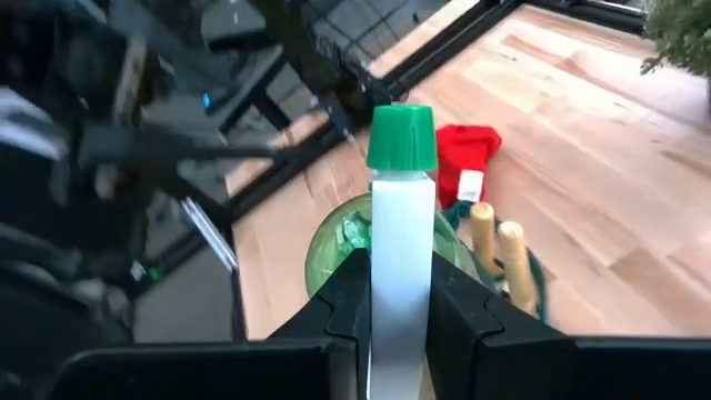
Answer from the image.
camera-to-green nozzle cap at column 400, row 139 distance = 7.8 centimetres
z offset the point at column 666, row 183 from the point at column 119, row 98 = 14.6 centimetres
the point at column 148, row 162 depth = 25.4 centimetres
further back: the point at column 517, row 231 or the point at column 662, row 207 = the point at column 662, row 207
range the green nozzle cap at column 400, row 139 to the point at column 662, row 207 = 42.2 centimetres
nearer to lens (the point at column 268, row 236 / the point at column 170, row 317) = the point at column 268, row 236
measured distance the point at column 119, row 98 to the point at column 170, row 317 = 229.0 centimetres
